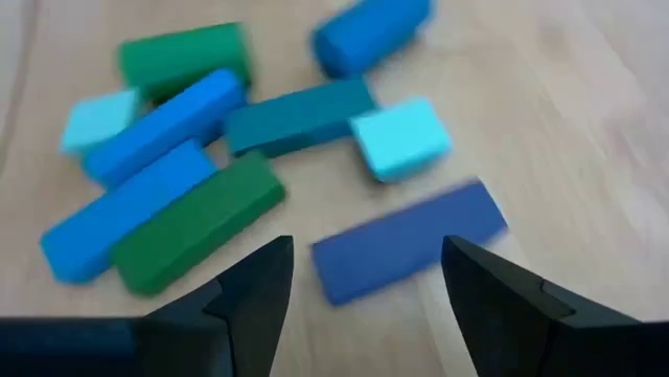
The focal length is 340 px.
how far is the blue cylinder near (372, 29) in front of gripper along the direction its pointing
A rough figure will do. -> 0.08 m
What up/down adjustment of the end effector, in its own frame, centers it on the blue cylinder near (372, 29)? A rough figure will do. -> up by 0.07 m
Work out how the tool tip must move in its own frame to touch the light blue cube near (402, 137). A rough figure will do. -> right by 0.02 m / up by 0.03 m / forward by 0.05 m
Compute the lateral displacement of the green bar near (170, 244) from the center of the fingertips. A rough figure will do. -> left by 0.08 m
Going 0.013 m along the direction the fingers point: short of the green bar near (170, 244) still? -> yes
